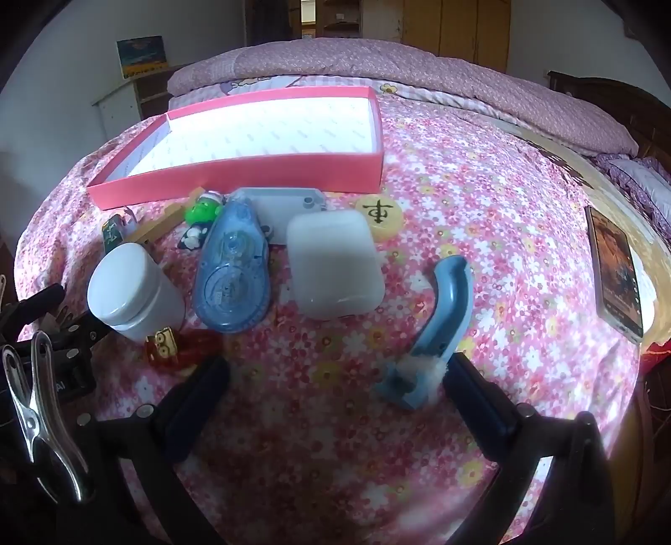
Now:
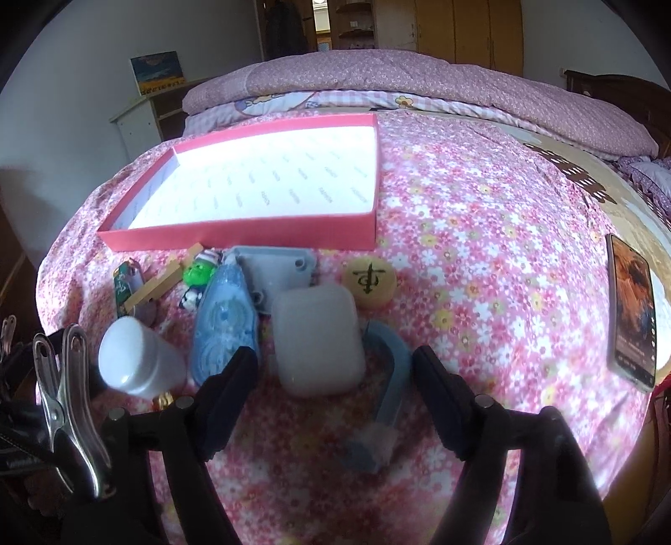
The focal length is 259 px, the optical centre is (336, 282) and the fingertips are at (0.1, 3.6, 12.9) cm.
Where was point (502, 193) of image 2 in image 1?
[488, 160]
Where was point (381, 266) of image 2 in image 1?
[388, 203]
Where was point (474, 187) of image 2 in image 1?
[463, 154]
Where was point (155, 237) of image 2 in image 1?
[151, 185]
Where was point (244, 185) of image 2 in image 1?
[243, 143]
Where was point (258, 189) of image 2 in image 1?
[258, 145]
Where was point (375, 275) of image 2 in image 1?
[384, 209]
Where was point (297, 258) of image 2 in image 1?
[305, 196]
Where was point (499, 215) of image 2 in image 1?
[487, 175]
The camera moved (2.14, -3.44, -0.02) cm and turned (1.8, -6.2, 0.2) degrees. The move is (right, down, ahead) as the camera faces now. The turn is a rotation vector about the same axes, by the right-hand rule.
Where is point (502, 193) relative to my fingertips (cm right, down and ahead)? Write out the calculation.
Same point in image 1: (488, 160)
Lens distortion: too large to triangulate
Estimated depth ≈ 19.2 cm
Right of the camera ≈ 15.3 cm
Down from the camera ≈ -8.2 cm
Offset = (right, down, depth) − fingertips = (15.3, -8.2, 19.2) − (0.1, 3.6, 12.9) = (15.2, -11.8, 6.3) cm
Between the fingers? no
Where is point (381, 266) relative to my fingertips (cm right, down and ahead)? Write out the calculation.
Same point in image 1: (388, 203)
Lens distortion: too large to triangulate
Estimated depth ≈ 14.6 cm
Right of the camera = (x − centre x) × depth ÷ focal length = (381 − 336) × 14.6 ÷ 259 = 2.5 cm
Down from the camera = (y − centre y) × depth ÷ focal length = (266 − 282) × 14.6 ÷ 259 = -0.9 cm
Offset = (right, down, depth) − fingertips = (2.5, -0.9, 14.6) − (0.1, 3.6, 12.9) = (2.4, -4.5, 1.7) cm
Between the fingers? no
